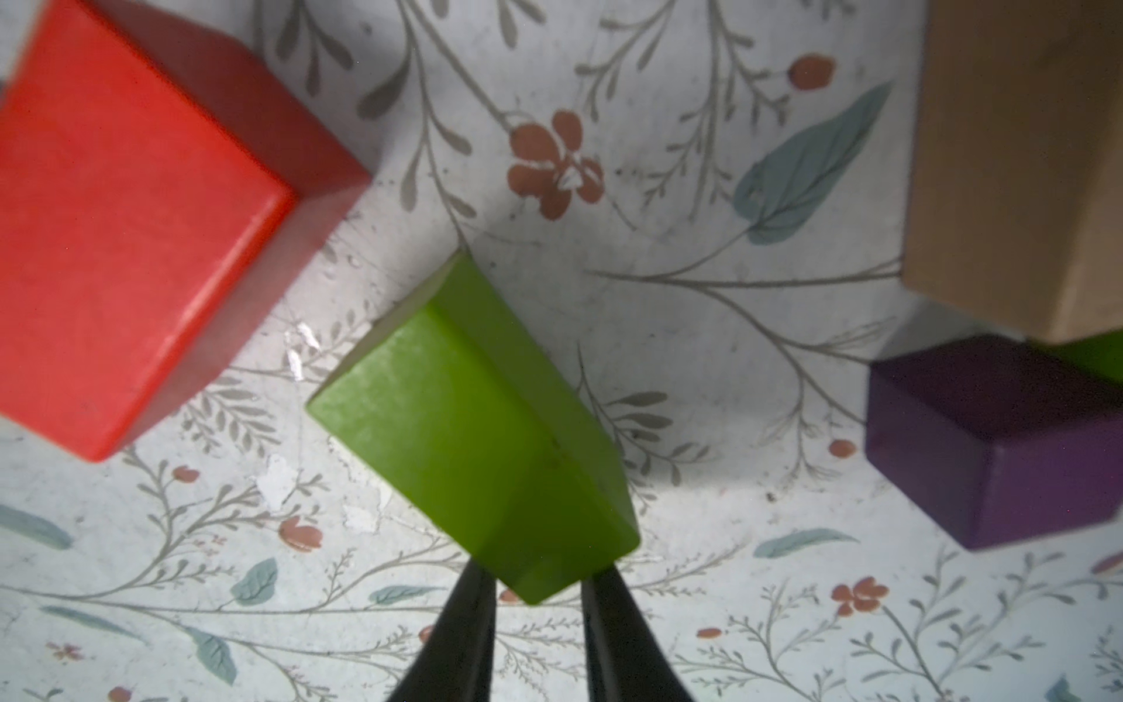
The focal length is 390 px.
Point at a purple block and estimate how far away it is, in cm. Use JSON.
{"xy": [992, 427], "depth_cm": 7.5}
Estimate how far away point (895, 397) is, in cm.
9.2
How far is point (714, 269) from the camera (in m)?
0.087
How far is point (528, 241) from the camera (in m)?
0.083
